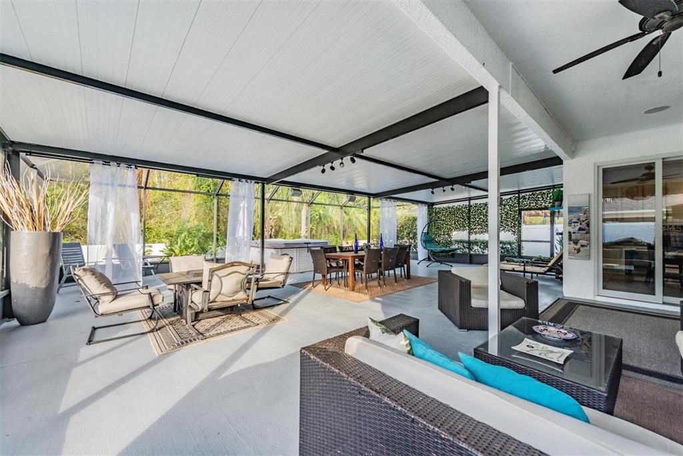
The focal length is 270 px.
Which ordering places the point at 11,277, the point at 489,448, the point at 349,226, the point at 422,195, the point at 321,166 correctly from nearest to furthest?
1. the point at 489,448
2. the point at 11,277
3. the point at 321,166
4. the point at 422,195
5. the point at 349,226

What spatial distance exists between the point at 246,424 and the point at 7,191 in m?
3.79

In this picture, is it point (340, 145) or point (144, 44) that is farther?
point (340, 145)

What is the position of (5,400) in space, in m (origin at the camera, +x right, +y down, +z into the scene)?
(-2.32, 1.19, 1.88)

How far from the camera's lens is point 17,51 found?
7.23 ft

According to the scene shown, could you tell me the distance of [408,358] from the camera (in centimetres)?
99

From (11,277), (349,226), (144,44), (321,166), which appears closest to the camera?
(144,44)

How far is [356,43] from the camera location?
2193 millimetres

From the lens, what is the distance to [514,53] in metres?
2.40

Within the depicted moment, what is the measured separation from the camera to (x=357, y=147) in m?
4.46

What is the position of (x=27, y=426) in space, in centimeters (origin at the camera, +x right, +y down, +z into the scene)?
(-190, 120, 165)

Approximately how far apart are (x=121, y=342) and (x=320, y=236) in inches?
375

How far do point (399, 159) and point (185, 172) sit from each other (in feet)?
15.7

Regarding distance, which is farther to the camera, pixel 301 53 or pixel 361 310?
pixel 361 310

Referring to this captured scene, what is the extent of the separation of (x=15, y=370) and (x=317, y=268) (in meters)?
4.15

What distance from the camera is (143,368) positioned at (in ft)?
7.61

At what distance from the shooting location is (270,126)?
385cm

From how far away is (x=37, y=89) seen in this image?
9.09 feet

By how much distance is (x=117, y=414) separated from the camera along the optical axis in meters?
1.75

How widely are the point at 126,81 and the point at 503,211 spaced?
417 inches

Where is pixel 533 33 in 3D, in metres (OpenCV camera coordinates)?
(1.51, -1.53, 2.15)

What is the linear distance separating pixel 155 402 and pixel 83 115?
3624mm

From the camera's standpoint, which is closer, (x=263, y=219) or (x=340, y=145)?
(x=340, y=145)
